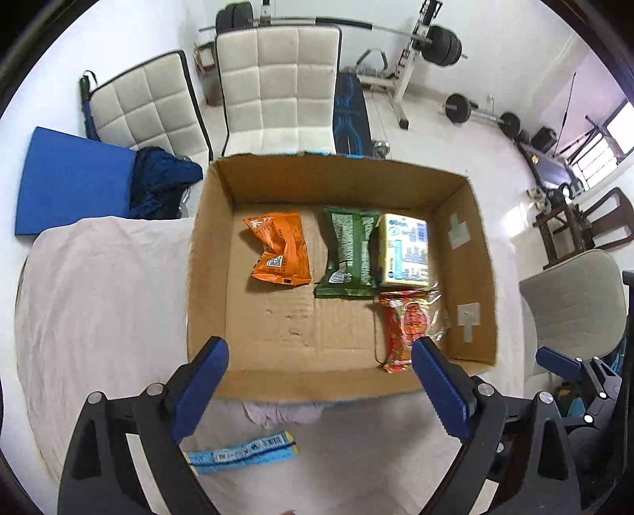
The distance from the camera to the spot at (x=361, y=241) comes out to 0.30 meters.
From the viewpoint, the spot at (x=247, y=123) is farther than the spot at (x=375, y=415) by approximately 0.47 meters.
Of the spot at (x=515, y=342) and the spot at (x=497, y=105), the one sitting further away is the spot at (x=497, y=105).
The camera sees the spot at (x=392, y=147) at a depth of 1.36 meters.
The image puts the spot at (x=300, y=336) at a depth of 0.30 meters.
